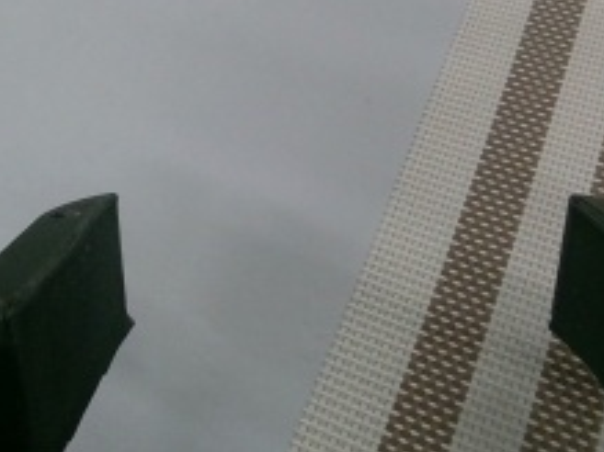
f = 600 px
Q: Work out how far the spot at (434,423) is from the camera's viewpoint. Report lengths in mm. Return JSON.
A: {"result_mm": 109}
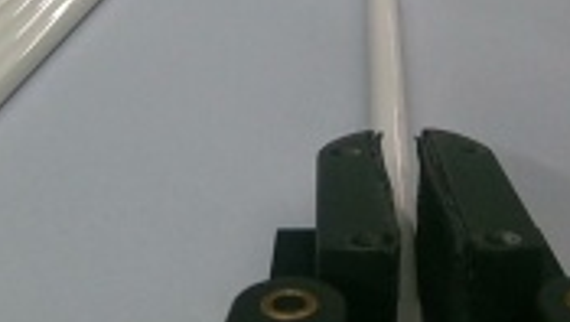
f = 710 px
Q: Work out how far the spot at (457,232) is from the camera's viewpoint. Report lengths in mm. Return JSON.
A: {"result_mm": 76}
